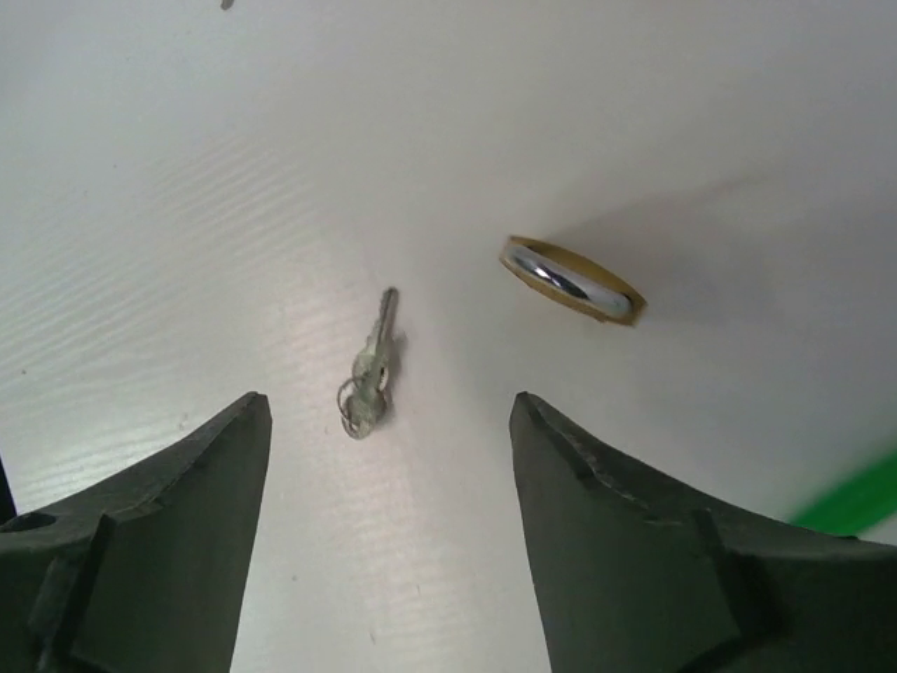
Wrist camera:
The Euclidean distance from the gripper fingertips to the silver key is 0.05 metres.
